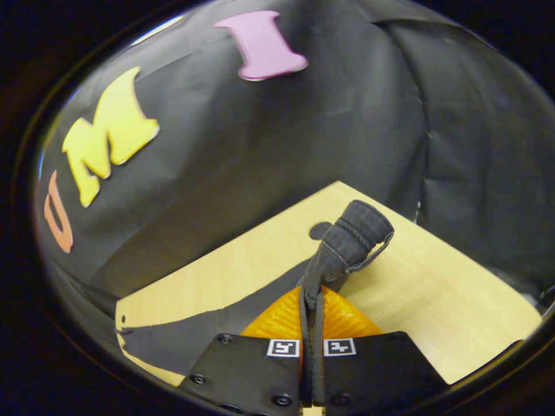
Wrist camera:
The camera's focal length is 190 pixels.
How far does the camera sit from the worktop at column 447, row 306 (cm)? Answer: 12 cm
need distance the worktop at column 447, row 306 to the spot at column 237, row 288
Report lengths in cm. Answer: 35 cm
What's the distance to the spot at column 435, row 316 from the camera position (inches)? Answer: 5 in
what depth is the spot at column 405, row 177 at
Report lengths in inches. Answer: 23 in
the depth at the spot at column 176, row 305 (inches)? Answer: 14 in
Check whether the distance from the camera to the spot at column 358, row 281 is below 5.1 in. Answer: No
